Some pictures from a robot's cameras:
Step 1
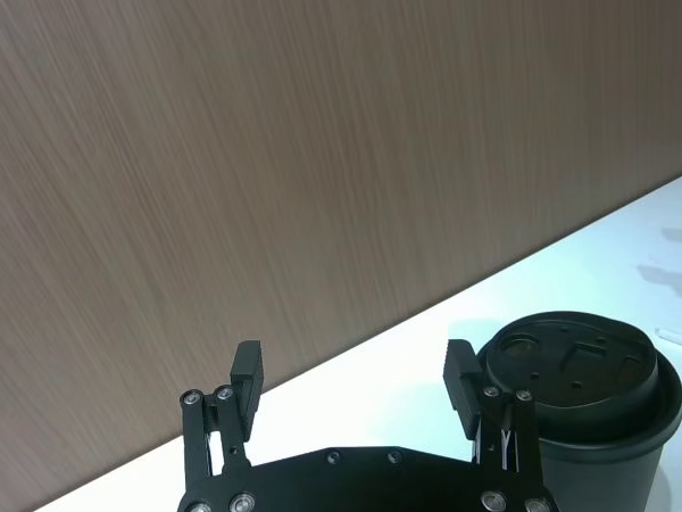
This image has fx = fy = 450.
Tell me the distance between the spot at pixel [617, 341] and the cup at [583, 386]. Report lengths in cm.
distance from the spot at pixel [617, 341] to the cup at [583, 386] is roughly 3.5 cm
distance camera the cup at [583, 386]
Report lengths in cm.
From where the picture was taken, the cup at [583, 386] is about 19.0 cm away.
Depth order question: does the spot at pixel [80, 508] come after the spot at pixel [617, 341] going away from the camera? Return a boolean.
True
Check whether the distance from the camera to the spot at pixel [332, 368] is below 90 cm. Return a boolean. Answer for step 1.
True
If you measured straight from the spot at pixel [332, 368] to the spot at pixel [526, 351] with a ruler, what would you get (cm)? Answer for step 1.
Taking depth into account, the spot at pixel [332, 368] and the spot at pixel [526, 351] are 23.3 cm apart.
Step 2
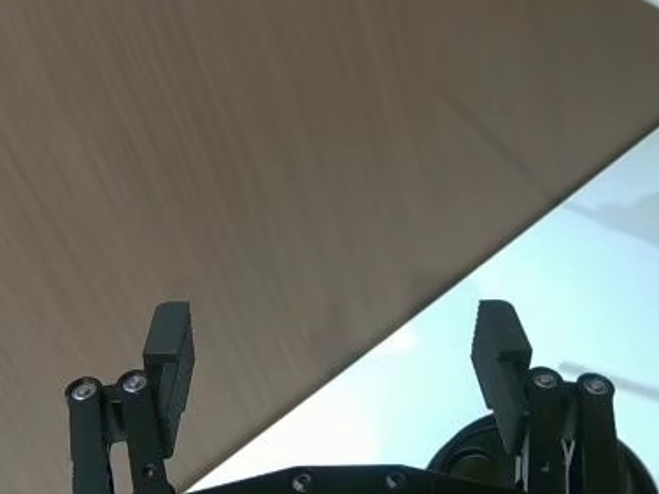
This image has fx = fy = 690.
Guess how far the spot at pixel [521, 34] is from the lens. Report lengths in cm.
Seen from the camera, the spot at pixel [521, 34] lies at a depth of 53.6 cm.
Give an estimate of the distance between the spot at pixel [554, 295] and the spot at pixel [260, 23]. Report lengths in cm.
The estimated distance from the spot at pixel [260, 23] to the spot at pixel [554, 295] is 28.6 cm.
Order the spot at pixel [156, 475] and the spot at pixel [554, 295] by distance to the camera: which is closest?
Of the two, the spot at pixel [156, 475] and the spot at pixel [554, 295], the one nearest the camera is the spot at pixel [156, 475].
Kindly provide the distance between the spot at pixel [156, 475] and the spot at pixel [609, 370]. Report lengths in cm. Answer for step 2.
In the real scene, the spot at pixel [156, 475] and the spot at pixel [609, 370] are separated by 35.5 cm, point to point.
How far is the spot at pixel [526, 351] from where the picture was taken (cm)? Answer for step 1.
The distance between the camera and the spot at pixel [526, 351] comes out to 21.8 cm.
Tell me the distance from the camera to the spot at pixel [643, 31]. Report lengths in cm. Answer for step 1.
The spot at pixel [643, 31] lies at roughly 49.5 cm from the camera.
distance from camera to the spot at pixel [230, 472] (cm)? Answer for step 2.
The spot at pixel [230, 472] is at a depth of 46.3 cm.
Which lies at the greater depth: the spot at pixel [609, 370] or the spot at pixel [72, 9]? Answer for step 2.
Out of the spot at pixel [609, 370] and the spot at pixel [72, 9], the one further from the camera is the spot at pixel [609, 370].
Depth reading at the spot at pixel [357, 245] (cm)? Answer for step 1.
The spot at pixel [357, 245] has a depth from the camera of 41.4 cm.
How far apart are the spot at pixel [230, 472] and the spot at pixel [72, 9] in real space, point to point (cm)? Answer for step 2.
Straight-line distance, the spot at pixel [230, 472] to the spot at pixel [72, 9]: 30.3 cm.
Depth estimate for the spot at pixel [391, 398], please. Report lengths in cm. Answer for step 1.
The spot at pixel [391, 398] has a depth from the camera of 36.6 cm.
